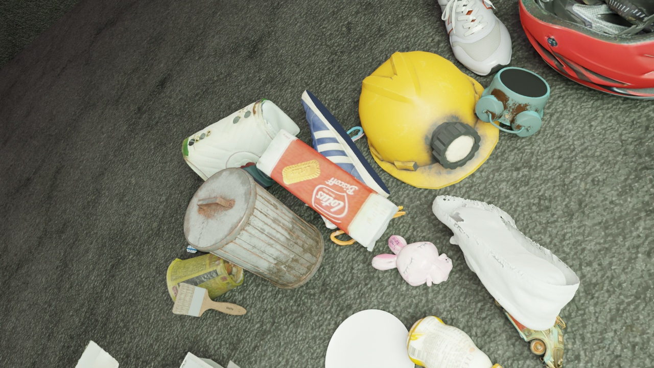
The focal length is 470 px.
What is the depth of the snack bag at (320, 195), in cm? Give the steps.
Opposite edges: (269, 144), (386, 229)
Physical size across the view ≈ 21.9 cm
Size in the image = √((386 − 269)² + (229 − 144)²) = 145 px
Depth = focal length × physical size / size in the image = 470 × 21.9 / 145 = 71.0 cm
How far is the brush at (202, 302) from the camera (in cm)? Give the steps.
Opposite edges: (176, 296), (244, 314)
Physical size across the view ≈ 11.3 cm
Size in the image = √((244 − 176)² + (314 − 296)²) = 70 px
Depth = focal length × physical size / size in the image = 470 × 11.3 / 70 = 75.9 cm
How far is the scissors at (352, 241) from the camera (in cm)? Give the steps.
Opposite edges: (332, 241), (406, 213)
Physical size across the view ≈ 12.3 cm
Size in the image = √((406 − 332)² + (241 − 213)²) = 79 px
Depth = focal length × physical size / size in the image = 470 × 12.3 / 79 = 73.2 cm
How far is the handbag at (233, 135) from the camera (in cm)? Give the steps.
Opposite edges: (190, 167), (288, 115)
Physical size across the view ≈ 21.6 cm
Size in the image = √((288 − 190)² + (167 − 115)²) = 111 px
Depth = focal length × physical size / size in the image = 470 × 21.6 / 111 = 91.5 cm
